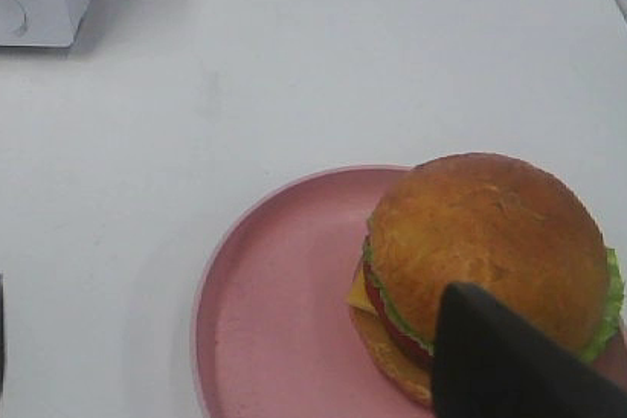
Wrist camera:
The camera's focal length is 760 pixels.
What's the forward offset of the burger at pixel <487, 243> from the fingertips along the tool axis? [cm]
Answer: 17.1 cm
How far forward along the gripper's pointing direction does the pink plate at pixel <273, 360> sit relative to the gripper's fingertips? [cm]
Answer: 21.1 cm
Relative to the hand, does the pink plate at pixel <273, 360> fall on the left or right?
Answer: right
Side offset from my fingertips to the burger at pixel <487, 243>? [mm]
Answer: right by 109 mm
